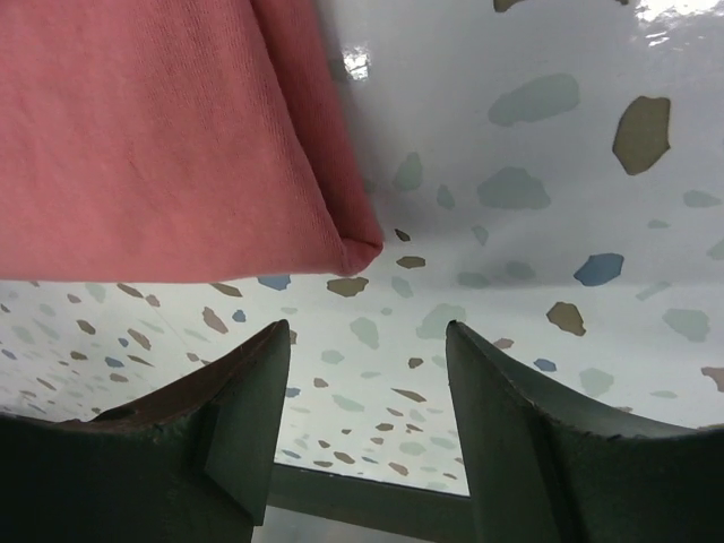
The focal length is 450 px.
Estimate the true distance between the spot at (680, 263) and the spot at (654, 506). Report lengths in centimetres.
10.7
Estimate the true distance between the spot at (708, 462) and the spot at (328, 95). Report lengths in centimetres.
10.8
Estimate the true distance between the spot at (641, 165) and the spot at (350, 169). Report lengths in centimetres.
7.7
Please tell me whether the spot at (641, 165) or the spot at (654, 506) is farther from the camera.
spot at (641, 165)
